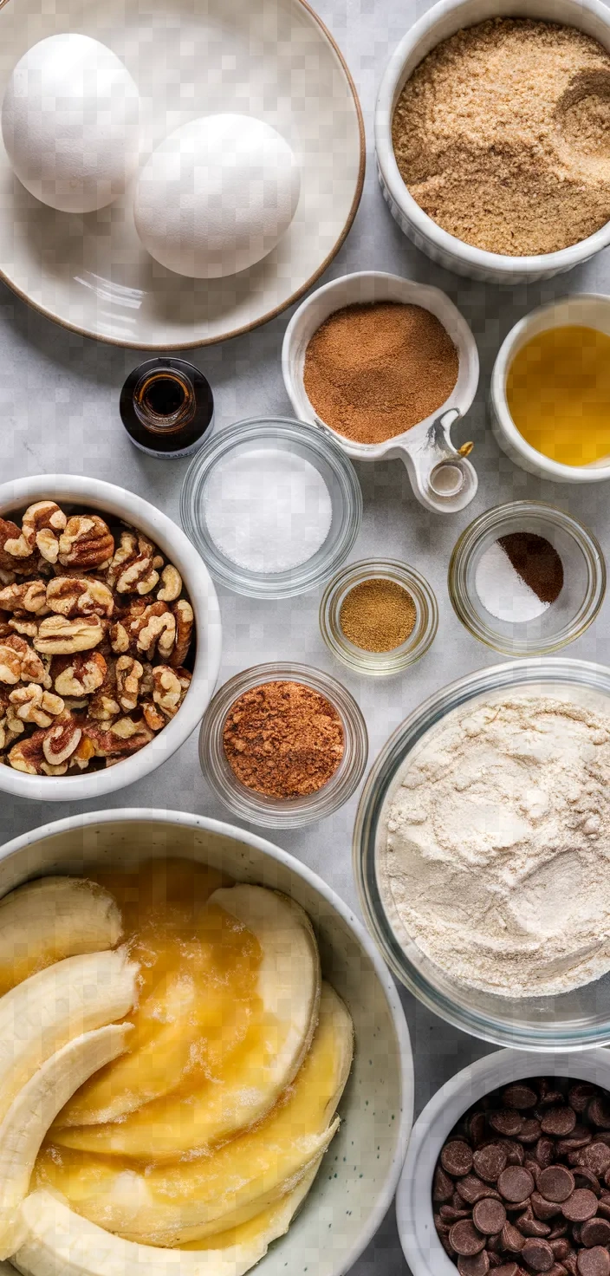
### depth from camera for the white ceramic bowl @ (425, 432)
About 468 mm.

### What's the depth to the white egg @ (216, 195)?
About 439 mm.

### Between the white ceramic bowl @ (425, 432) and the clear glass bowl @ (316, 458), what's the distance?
About 39 mm.

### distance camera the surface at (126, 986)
About 424 mm.

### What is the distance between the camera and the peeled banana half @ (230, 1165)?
About 426 mm.

